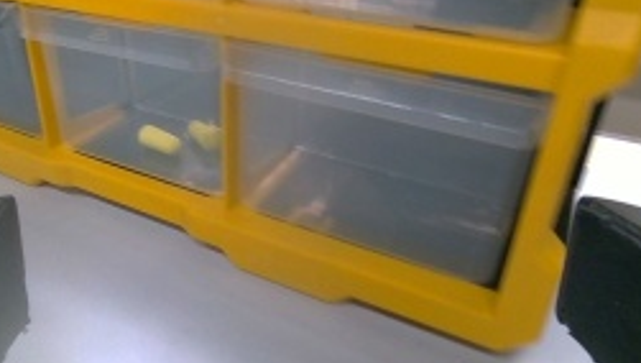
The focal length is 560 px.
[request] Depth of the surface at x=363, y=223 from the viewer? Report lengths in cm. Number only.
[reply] 24
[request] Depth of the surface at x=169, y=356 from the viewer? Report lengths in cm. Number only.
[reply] 21
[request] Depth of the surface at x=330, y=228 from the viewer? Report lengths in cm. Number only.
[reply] 24
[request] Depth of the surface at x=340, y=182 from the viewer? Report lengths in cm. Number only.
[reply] 23
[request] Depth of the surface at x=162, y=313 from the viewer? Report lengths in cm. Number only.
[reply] 23
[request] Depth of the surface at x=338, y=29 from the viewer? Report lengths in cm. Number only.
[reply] 19
